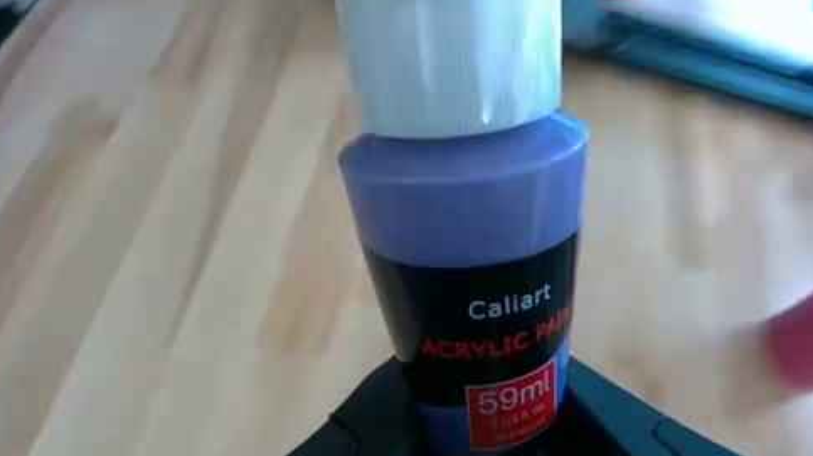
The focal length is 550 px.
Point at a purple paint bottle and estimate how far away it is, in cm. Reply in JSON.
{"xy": [463, 169], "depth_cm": 6.1}
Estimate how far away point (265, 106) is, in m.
0.40
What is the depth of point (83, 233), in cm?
32.6
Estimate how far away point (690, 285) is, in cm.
40.5
